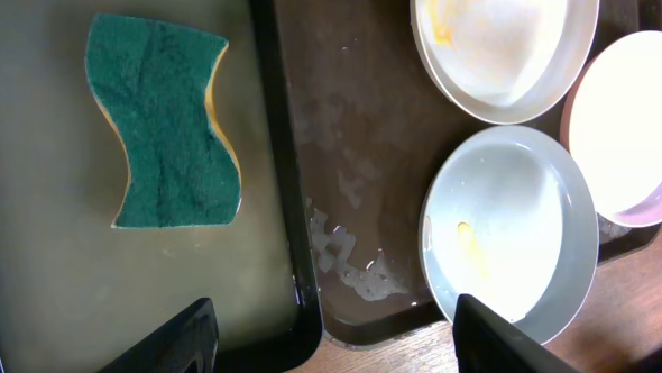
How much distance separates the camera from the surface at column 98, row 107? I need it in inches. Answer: 8.6 inches
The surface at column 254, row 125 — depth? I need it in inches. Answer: 9.8 inches
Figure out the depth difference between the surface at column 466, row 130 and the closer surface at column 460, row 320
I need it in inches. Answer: 8.5 inches
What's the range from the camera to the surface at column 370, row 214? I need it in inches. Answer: 11.1 inches
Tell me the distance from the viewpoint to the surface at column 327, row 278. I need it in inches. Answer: 10.7 inches
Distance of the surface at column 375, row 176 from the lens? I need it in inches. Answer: 11.1 inches
